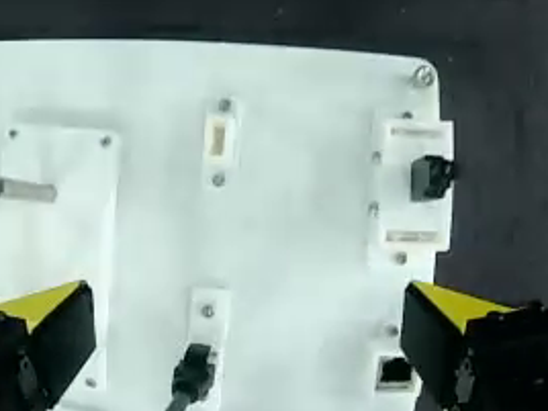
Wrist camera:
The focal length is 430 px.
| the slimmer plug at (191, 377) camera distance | 5.4 in |
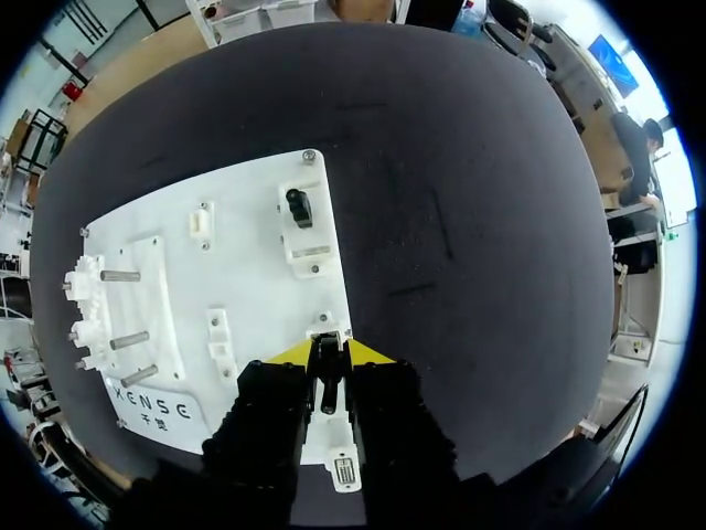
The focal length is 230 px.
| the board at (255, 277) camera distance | 6.0 in |
